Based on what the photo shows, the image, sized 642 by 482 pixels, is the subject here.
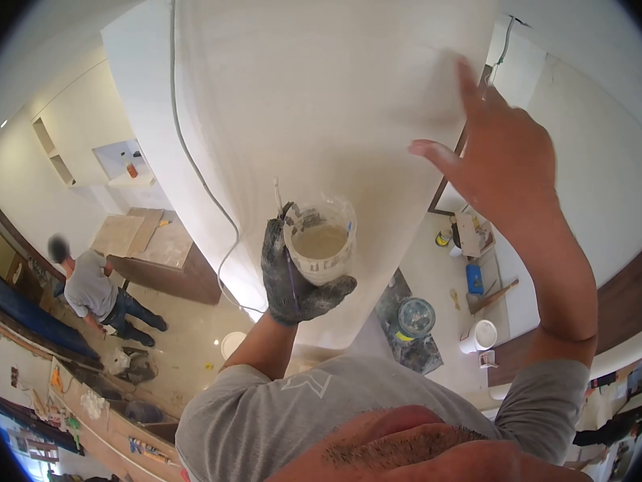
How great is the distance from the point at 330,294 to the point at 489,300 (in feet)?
8.126

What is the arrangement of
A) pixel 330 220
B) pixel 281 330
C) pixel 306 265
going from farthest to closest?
pixel 281 330 → pixel 330 220 → pixel 306 265

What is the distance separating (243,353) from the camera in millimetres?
379

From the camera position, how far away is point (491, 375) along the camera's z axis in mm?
1688

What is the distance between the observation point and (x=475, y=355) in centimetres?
180.7

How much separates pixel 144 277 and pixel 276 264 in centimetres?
246.1

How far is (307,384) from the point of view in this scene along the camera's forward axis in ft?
0.904

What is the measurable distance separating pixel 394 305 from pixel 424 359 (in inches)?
20.41

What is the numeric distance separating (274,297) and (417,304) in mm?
1581

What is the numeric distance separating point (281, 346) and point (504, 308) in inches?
89.59

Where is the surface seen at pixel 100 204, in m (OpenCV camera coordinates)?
(-2.377, -0.401, 1.827)

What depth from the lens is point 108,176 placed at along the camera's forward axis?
1200 mm

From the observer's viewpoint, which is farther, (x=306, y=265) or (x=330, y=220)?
(x=330, y=220)

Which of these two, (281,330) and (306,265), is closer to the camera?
(306,265)

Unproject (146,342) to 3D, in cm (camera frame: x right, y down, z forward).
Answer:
(-191.5, 109.7, 202.3)

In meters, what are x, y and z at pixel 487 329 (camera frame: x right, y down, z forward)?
(1.504, 0.805, 1.747)

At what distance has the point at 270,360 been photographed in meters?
0.379

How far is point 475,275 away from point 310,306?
8.799 ft

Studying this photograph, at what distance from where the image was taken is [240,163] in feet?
1.136

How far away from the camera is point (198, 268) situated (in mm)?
1794

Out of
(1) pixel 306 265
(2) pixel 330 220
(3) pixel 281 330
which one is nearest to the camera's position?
(1) pixel 306 265

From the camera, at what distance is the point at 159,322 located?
203.8cm
